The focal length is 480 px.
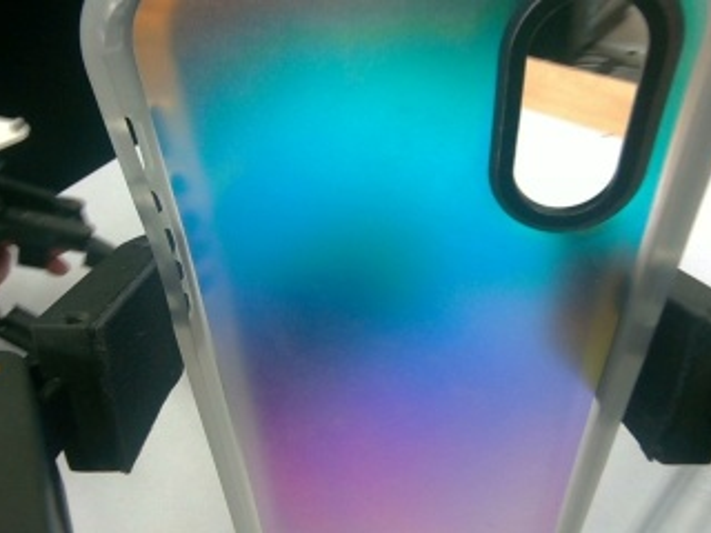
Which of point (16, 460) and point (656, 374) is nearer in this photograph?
point (16, 460)

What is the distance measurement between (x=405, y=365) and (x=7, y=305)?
1.513ft

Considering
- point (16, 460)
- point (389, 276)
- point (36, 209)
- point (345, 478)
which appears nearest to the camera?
point (16, 460)

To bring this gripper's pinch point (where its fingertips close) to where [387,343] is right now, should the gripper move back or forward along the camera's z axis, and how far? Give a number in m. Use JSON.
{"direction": "back", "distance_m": 0.036}

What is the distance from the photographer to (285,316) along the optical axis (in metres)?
0.076

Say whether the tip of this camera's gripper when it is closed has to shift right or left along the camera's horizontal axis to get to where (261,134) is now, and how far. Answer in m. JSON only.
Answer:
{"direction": "left", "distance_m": 0.017}

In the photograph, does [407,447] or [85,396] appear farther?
[407,447]

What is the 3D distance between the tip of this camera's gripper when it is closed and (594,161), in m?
0.326

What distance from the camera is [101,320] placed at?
0.065m

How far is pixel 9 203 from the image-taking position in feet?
0.940

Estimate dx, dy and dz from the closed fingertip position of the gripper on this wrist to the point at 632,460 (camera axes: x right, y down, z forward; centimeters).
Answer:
(12.8, 8.7, 12.3)

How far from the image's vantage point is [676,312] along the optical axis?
0.243 feet

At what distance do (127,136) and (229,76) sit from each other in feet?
0.056

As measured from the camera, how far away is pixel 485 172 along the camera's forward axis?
6.4 cm

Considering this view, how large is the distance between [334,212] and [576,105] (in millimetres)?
461

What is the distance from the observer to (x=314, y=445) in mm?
89

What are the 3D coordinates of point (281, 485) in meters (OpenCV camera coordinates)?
(-0.015, 0.044, 0.096)

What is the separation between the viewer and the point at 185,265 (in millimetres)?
72

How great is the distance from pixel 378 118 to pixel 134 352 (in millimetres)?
49

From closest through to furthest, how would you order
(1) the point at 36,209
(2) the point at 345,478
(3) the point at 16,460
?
(3) the point at 16,460 < (2) the point at 345,478 < (1) the point at 36,209

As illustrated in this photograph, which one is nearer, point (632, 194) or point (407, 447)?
point (632, 194)

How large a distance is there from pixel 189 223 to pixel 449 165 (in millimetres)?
37

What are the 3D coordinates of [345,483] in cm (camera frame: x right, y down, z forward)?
(-0.2, 4.3, 9.5)

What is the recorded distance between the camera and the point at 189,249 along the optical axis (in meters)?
0.071

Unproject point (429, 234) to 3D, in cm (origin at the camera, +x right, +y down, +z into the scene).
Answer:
(1.0, -0.5, 6.8)

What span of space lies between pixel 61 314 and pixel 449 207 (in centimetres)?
5.7

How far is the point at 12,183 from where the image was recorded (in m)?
0.289
